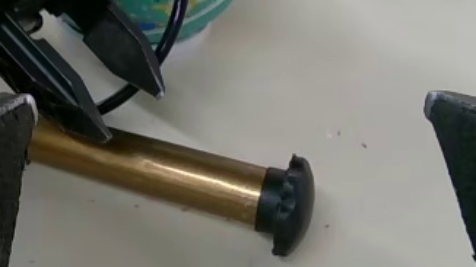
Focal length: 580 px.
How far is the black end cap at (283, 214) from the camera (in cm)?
26.4
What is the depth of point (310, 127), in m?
0.343
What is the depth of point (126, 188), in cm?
29.2
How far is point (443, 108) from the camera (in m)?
0.098
